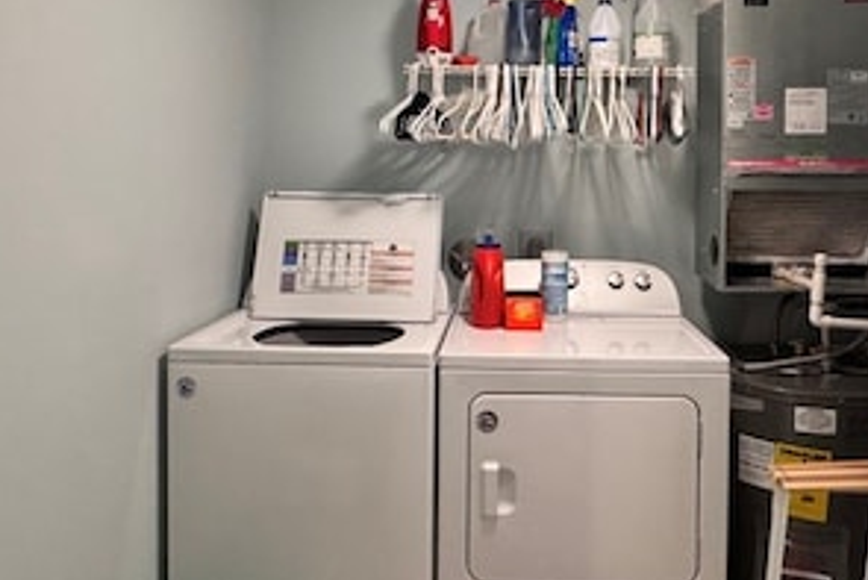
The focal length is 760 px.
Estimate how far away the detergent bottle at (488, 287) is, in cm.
246.1
